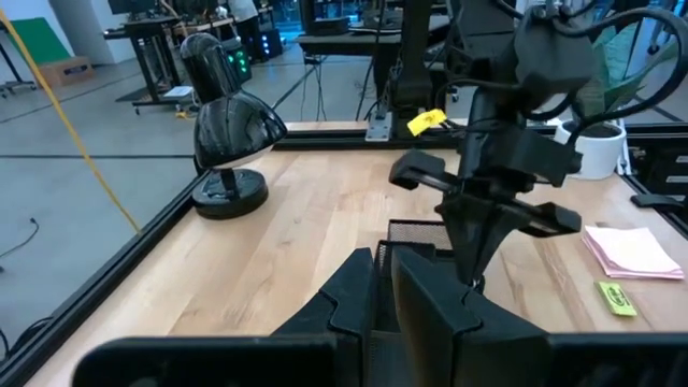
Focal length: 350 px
The surface at (247, 267) appears at a camera distance of 46 centimetres.
Measured in 3D, the distance from the surface at (247, 267) to the surface at (32, 232) is 257 centimetres.
From the lens, the surface at (82, 195) is about 261 centimetres away.
In the depth comparison of the surface at (32, 232) and the surface at (510, 271), the closer one is the surface at (510, 271).
Of the surface at (149, 162) and the surface at (97, 133), the one with the larger depth is the surface at (97, 133).
The scene depth at the surface at (73, 228) is 222 centimetres.
